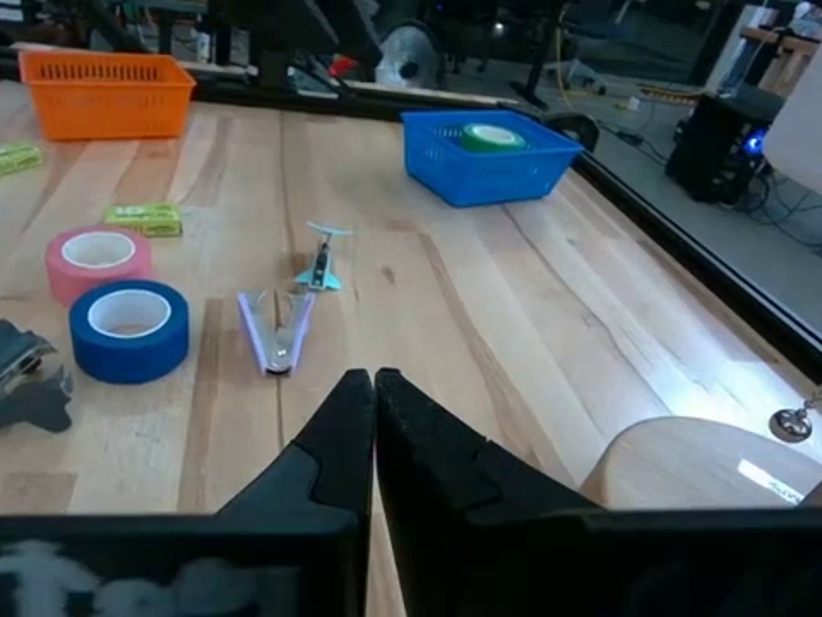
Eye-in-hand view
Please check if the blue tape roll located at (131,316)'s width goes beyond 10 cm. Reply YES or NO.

NO.

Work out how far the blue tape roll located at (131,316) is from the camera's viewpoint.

29.7 cm.

